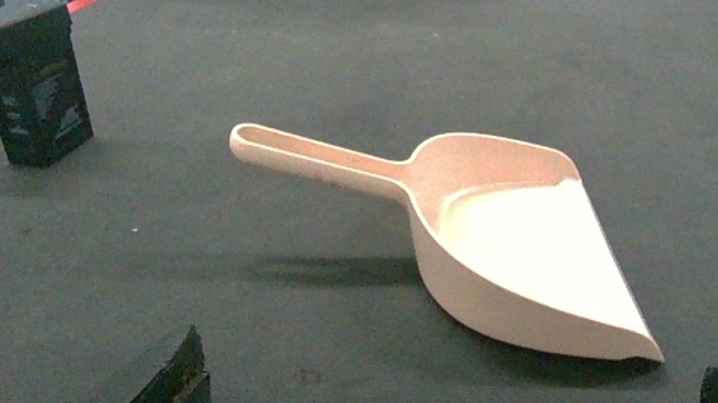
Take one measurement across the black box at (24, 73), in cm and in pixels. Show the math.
True span ≈ 13.9 cm
Edge pixels: (2, 8), (55, 161)
Span in pixels = √((55 - 2)² + (161 - 8)²) = 162 px
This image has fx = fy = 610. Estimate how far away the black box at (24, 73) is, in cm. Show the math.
Distance = focal length · true span / span in pixels = 610 · 13.9 / 162 = 52.3 cm
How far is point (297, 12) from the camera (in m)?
1.182
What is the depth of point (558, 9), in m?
1.218
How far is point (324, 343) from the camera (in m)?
0.384
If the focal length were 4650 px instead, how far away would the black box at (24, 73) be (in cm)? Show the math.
Distance = focal length · true span / span in pixels = 4650 · 13.9 / 162 = 399.0 cm
